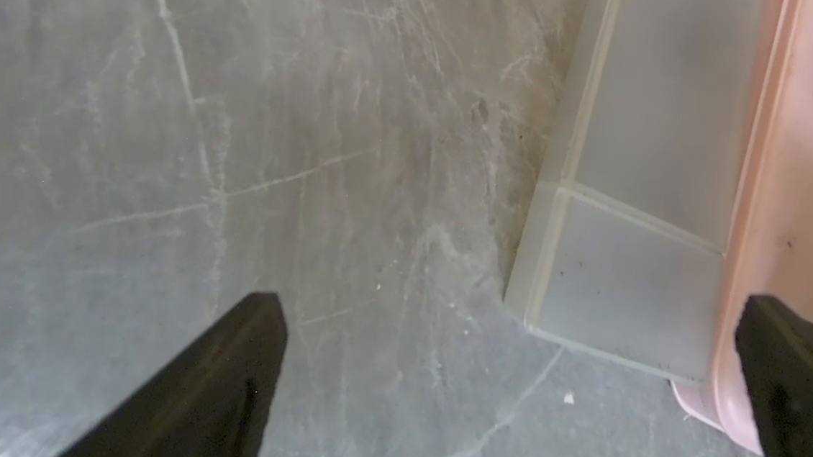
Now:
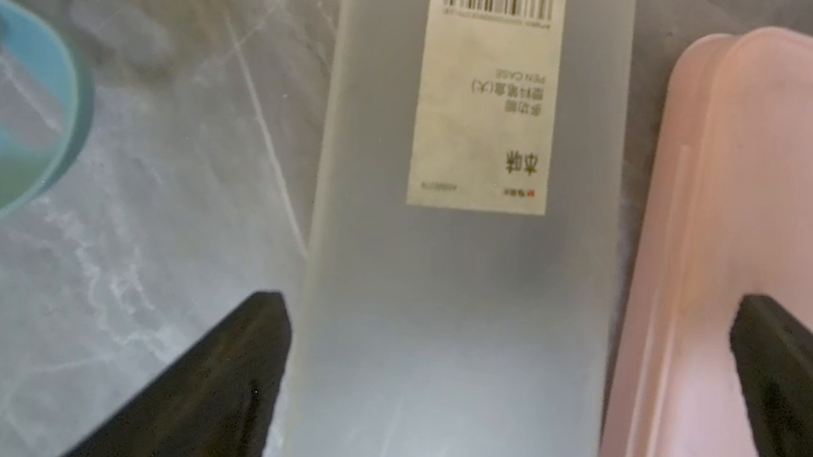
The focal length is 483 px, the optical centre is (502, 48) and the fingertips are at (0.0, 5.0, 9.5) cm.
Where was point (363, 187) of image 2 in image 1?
out of view
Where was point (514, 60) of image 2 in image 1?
out of view
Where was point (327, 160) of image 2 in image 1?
out of view
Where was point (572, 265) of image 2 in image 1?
[744, 8]
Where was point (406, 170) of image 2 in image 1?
out of view
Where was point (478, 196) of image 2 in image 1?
out of view
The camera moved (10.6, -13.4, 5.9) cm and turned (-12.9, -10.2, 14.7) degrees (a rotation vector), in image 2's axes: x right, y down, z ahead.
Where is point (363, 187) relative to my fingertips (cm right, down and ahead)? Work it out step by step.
In image 1: out of view, so can't triangulate
Depth ≈ 10.5 cm
Right of the camera ≈ -3.0 cm
Down from the camera ≈ 2.8 cm
Offset = (right, down, depth) - fingertips = (-3.0, 2.8, 10.5) - (0.0, 5.0, 9.5) = (-3.0, -2.2, 1.0) cm
Between the fingers? no
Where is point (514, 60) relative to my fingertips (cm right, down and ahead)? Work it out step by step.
In image 1: out of view, so can't triangulate
Depth ≈ 11.3 cm
Right of the camera = (x - centre x) × depth / focal length = (514 - 502) × 11.3 / 483 = 0.3 cm
Down from the camera = (y - centre y) × depth / focal length = (60 - 48) × 11.3 / 483 = 0.3 cm
Offset = (right, down, depth) - fingertips = (0.3, 0.3, 11.3) - (0.0, 5.0, 9.5) = (0.3, -4.7, 1.8) cm
Between the fingers? no
